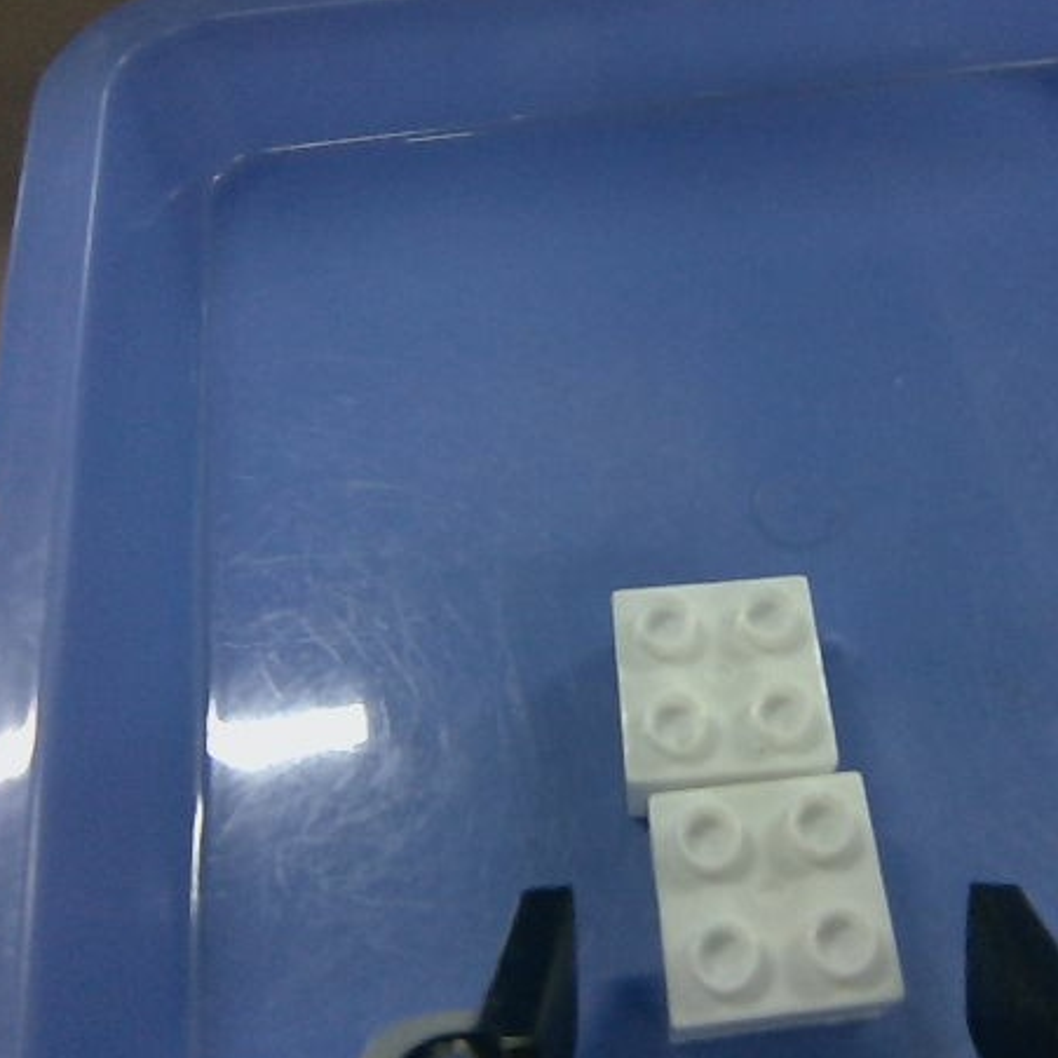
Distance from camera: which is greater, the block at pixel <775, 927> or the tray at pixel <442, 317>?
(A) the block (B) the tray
B
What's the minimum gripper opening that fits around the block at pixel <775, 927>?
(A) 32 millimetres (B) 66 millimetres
A
